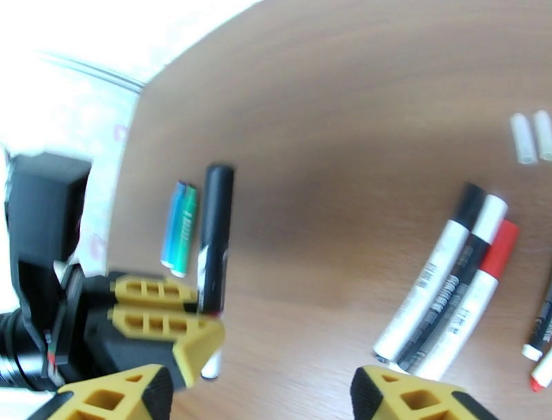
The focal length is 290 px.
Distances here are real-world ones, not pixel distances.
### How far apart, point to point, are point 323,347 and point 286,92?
Approx. 10.5 inches

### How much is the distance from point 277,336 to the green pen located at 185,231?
Approx. 7.4 inches

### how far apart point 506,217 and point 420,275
Approx. 3.2 inches

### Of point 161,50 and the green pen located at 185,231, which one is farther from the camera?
Point 161,50

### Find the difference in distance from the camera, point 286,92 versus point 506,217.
Approx. 6.1 inches

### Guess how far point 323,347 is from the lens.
Approx. 9.1 inches

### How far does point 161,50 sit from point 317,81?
Approx. 20.4 inches

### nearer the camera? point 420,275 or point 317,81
Point 420,275

